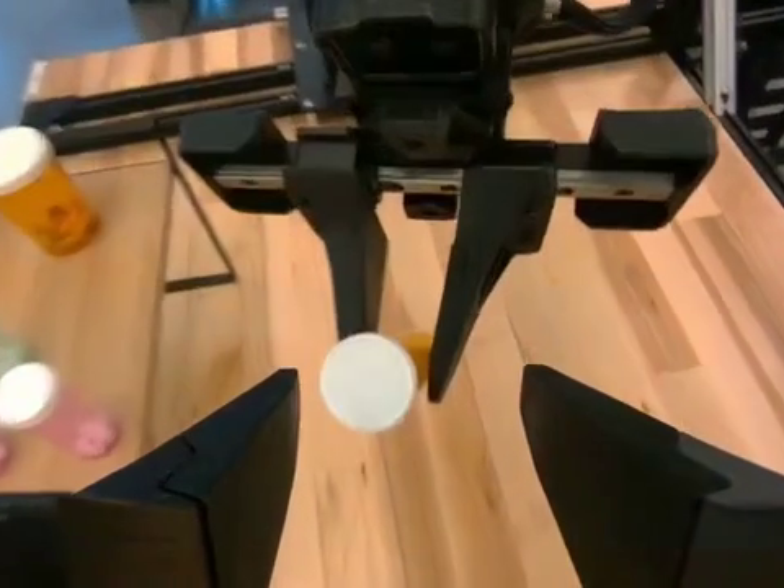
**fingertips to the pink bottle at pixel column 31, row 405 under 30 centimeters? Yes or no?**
yes

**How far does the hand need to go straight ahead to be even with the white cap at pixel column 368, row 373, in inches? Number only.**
1.2

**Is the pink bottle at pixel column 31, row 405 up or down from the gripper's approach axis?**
down

